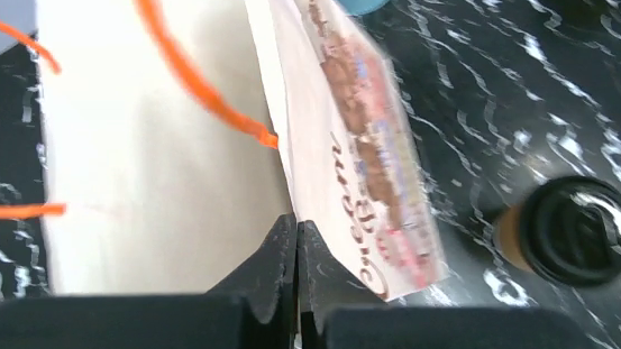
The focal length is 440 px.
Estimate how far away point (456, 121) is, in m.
0.451
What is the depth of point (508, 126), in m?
0.446
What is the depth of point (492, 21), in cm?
47.0
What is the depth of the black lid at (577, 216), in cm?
32.7
